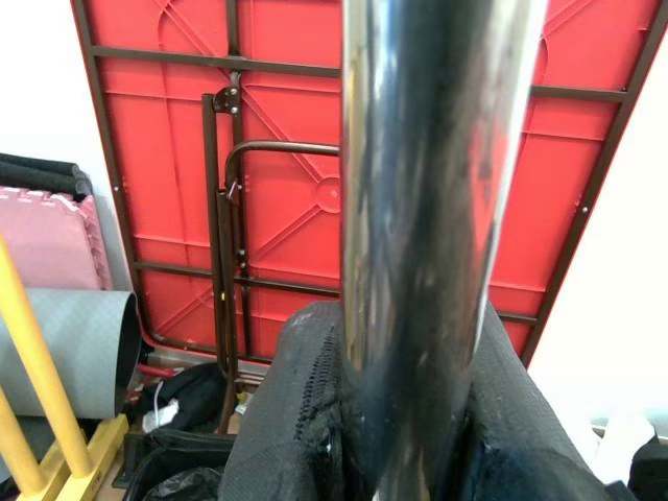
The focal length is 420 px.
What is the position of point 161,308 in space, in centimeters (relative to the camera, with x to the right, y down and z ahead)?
(-38.5, 14.2, 94.4)

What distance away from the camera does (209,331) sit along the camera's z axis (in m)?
0.953

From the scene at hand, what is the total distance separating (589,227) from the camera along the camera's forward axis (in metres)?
0.782

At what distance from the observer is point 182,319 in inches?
37.36

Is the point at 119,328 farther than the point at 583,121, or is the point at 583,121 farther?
the point at 119,328

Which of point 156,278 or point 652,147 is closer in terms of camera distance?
point 652,147

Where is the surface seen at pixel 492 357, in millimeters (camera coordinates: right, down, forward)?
(26, 19, 71)

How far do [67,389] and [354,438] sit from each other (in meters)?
0.917

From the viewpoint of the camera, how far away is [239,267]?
2.738ft

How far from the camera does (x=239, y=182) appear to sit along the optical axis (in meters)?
0.750

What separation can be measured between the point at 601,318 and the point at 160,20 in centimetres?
98.8

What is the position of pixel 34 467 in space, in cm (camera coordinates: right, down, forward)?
(-57.3, 42.6, 81.3)

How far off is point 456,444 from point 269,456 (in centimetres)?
2.8

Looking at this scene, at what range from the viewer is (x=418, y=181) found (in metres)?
0.049

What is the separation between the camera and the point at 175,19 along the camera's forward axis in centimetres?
65.6

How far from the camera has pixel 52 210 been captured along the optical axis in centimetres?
85.3

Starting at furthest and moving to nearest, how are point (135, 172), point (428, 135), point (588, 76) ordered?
point (135, 172)
point (588, 76)
point (428, 135)

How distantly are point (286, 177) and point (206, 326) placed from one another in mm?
410

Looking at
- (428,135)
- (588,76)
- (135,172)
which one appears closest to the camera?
(428,135)

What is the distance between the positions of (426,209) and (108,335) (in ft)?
2.951

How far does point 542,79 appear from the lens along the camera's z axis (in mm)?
627

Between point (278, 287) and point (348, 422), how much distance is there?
80.8 cm

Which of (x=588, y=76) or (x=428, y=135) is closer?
(x=428, y=135)
